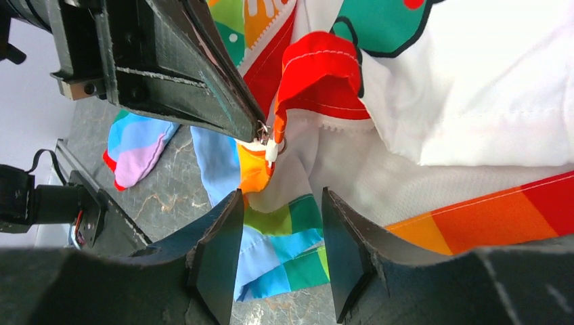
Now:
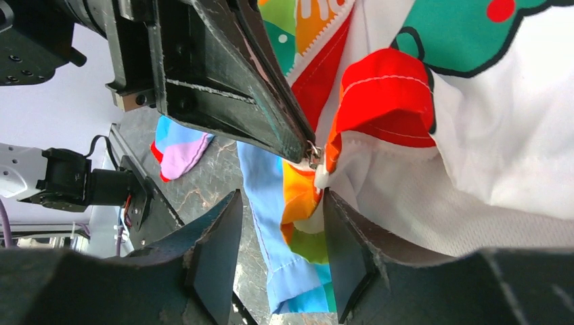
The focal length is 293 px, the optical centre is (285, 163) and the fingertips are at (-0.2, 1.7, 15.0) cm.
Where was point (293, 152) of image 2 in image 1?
[245, 131]
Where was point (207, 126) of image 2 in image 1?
[160, 113]
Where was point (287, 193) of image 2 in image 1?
[244, 178]
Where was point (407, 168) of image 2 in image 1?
[350, 144]
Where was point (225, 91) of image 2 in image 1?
[177, 76]
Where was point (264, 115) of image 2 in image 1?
[215, 98]
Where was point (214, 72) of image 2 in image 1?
[165, 60]
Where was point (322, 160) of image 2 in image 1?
[272, 135]
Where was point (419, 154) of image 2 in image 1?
[357, 125]
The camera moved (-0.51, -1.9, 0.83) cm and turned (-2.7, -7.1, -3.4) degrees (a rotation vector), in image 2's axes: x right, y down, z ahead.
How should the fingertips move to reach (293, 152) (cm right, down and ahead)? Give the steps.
In image 1: (245, 131)
Lens distortion: small
With the camera's turn undone = (245, 131) rotated by (2.7, 7.1, 3.4) degrees = (284, 116)
Shift in y = 116 - 152 = -36 px
Pixels from centre = 116 - 163 = -47 px
Depth = (focal length * move down - pixels from centre * move ahead) / shift = (293 * (-1.9) - (-47) * 0.83) / (-36) = (-556.7 - (-39.01)) / (-36) = -517.69 / (-36) = 14.4 cm
Right of the camera = (x - centre x) * depth / focal length = (293 - 285) * 14.4 / 293 = 0.4 cm
Down from the camera = (y - centre y) * depth / focal length = (152 - 163) * 14.4 / 293 = -0.5 cm
From the fingertips = (right, down, depth) - fingertips = (0.4, -0.5, 14.4) - (-0.2, 1.7, 15.0) = (0.6, -2.2, -0.6) cm
Between the fingers? no
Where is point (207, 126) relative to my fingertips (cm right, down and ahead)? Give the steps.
In image 1: (160, 113)
Lens distortion: small
With the camera's turn undone = (160, 113) rotated by (2.7, 7.1, 3.4) degrees = (203, 95)
Shift in y = 95 - 126 = -31 px
Pixels from centre = 95 - 163 = -68 px
Depth = (focal length * move down - pixels from centre * move ahead) / shift = (293 * (-1.9) - (-68) * 0.83) / (-31) = (-556.7 - (-56.44)) / (-31) = -500.26 / (-31) = 16.1 cm
Right of the camera = (x - centre x) * depth / focal length = (207 - 285) * 16.1 / 293 = -4.3 cm
Down from the camera = (y - centre y) * depth / focal length = (126 - 163) * 16.1 / 293 = -2.0 cm
From the fingertips = (right, down, depth) - fingertips = (-4.3, -2.0, 16.1) - (-0.2, 1.7, 15.0) = (-4.1, -3.7, 1.1) cm
Between the fingers? no
